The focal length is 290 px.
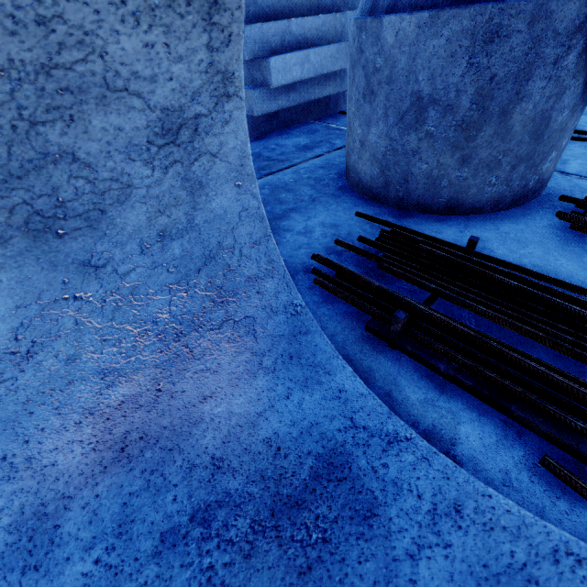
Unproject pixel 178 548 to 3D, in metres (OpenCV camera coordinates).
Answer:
(-0.33, 0.73, 0.84)

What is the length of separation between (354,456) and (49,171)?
1.19 m

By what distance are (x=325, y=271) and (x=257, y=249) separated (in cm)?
80

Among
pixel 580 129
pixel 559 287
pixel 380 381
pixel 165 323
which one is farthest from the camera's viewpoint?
pixel 580 129

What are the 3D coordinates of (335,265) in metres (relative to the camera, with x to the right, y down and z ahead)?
(0.24, -0.16, 1.67)

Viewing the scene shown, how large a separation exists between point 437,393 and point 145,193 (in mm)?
1314

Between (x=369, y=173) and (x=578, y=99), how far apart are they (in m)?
1.29

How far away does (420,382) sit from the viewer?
1266 millimetres

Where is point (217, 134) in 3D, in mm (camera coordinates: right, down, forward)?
(-234, -491, 906)

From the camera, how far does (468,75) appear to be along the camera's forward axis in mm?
1658

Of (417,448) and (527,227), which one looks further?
(527,227)

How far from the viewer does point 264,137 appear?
4207 mm

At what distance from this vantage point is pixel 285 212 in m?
2.50

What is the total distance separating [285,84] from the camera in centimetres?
397

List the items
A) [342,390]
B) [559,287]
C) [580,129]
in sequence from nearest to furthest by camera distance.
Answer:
[342,390] < [559,287] < [580,129]

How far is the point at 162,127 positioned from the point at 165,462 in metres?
1.01

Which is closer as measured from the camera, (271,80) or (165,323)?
(165,323)

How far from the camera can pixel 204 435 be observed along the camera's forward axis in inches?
39.2

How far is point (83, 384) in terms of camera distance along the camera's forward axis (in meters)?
0.92

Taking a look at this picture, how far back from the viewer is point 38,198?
0.73 metres

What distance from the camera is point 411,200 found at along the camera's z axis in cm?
225

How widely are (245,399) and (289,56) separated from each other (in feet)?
13.9

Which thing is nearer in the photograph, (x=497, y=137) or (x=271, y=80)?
(x=497, y=137)
